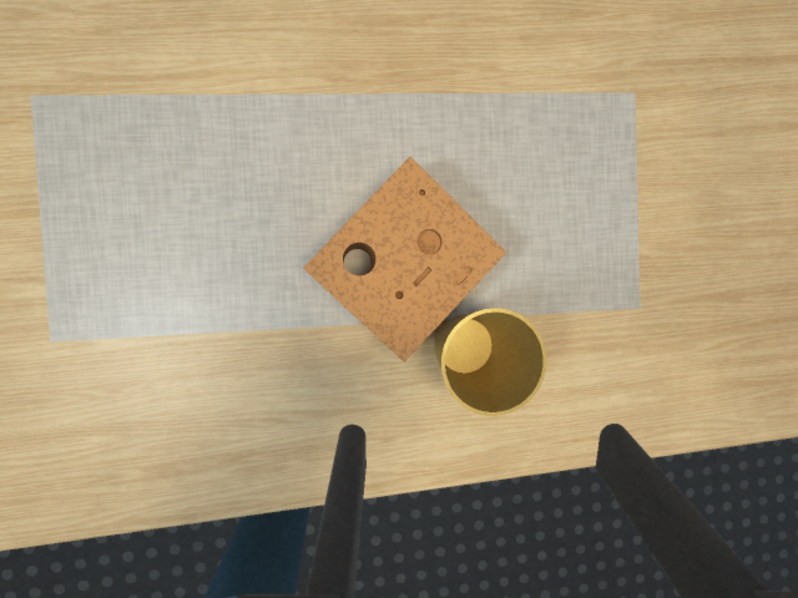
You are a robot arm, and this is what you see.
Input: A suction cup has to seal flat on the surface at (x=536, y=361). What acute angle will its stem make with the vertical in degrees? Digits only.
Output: 81
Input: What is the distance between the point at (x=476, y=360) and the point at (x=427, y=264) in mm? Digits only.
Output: 133
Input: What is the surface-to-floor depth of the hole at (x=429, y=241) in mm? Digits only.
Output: 9
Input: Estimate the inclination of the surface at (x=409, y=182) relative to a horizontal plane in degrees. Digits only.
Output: 0
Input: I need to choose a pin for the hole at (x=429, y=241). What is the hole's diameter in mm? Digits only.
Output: 20
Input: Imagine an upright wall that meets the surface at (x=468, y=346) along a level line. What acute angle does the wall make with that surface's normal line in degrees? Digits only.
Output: 0
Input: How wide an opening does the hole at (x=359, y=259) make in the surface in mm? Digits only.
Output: 26
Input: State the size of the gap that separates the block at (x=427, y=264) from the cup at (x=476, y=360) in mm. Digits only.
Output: 9
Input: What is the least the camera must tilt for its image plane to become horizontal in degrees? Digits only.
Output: 7
